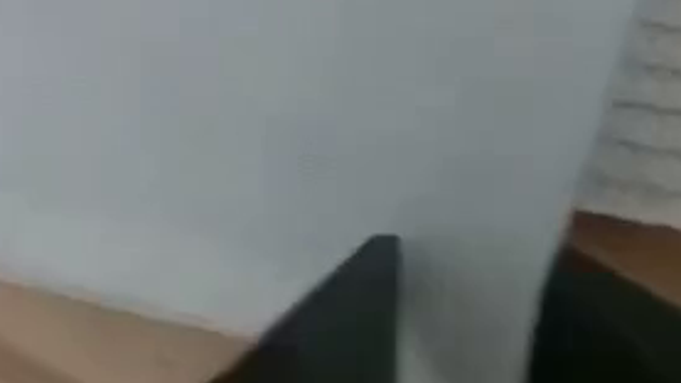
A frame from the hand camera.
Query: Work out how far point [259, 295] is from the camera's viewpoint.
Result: 0.125 m from the camera.
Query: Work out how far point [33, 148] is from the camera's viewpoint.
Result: 0.131 m from the camera.
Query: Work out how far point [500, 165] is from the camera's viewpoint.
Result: 0.114 m from the camera.
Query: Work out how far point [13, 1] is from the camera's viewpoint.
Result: 0.130 m from the camera.
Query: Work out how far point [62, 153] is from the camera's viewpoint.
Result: 0.130 m from the camera.
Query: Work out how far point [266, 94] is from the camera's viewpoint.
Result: 0.121 m from the camera.
